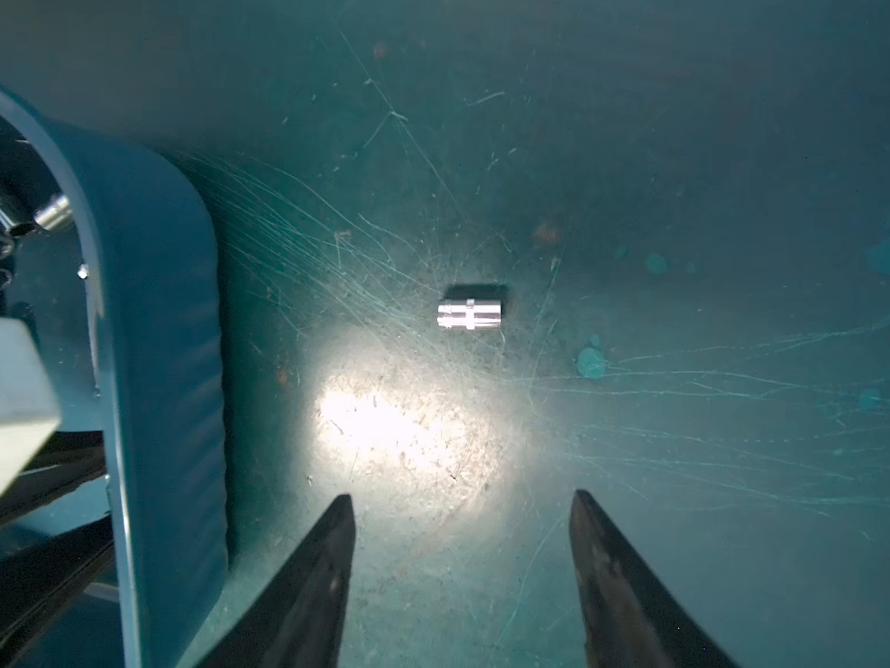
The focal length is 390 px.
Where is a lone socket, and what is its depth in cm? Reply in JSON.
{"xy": [469, 315], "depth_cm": 15.6}
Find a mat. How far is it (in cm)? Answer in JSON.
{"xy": [740, 156], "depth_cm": 14.5}
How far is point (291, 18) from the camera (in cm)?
15.5
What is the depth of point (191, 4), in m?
0.158
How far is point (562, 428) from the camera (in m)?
0.171
